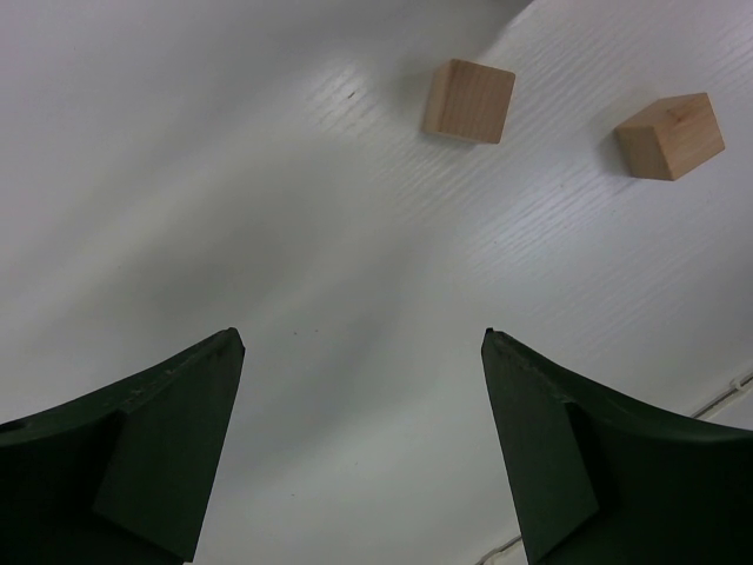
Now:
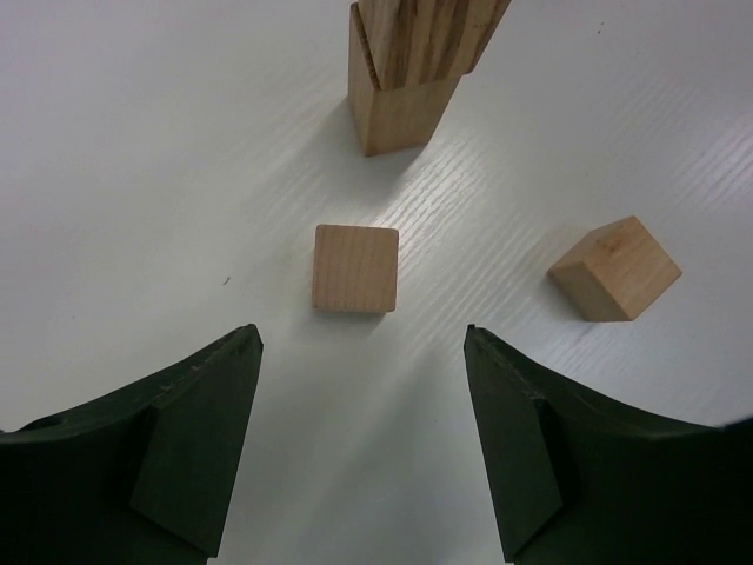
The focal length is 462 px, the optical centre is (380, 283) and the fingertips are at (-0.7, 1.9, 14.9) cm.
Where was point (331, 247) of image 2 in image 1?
[459, 80]
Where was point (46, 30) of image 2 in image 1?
out of view
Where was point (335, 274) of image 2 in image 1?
[459, 106]
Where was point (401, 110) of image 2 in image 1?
out of view
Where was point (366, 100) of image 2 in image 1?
out of view
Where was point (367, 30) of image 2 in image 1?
out of view
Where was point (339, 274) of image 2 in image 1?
[462, 106]
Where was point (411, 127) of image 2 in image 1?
out of view
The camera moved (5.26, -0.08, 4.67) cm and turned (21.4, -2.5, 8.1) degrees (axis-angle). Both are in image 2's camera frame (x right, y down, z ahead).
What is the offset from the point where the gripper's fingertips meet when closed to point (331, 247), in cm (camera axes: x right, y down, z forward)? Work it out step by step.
Match in image 1: (459, 80)
Lens distortion: small
With the camera's turn undone = (459, 80) rotated by (-21.4, 2.5, -8.1) degrees = (457, 254)
Shift in x = 457 − 331 = 126 px
Pixels from centre = 457 − 380 = 77 px
Depth = (focal length × move right − pixels from centre × move ahead) ÷ shift = (462 × 5.26 − 77 × 4.67) ÷ 126 = (2430.12 − 359.59) ÷ 126 = 2070.53 ÷ 126 = 16.4 cm
Right of the camera = (x − centre x) × depth ÷ focal length = (331 − 380) × 16.4 ÷ 462 = -1.7 cm
Down from the camera = (y − centre y) × depth ÷ focal length = (247 − 283) × 16.4 ÷ 462 = -1.3 cm
Offset = (right, down, depth) − fingertips = (-1.7, -1.3, 16.4) − (-0.7, 1.9, 14.9) = (-1.0, -3.2, 1.5) cm
Is that point where the fingertips would close? no
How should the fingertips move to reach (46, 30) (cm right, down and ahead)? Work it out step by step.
Match in image 1: out of view, so can't triangulate
Estimated depth ≈ 18.9 cm
Right of the camera ≈ -13.8 cm
Down from the camera ≈ -10.5 cm
Offset = (right, down, depth) − fingertips = (-13.8, -10.5, 18.9) − (-0.7, 1.9, 14.9) = (-13.1, -12.4, 4.0) cm
Is that point where the fingertips would close? no
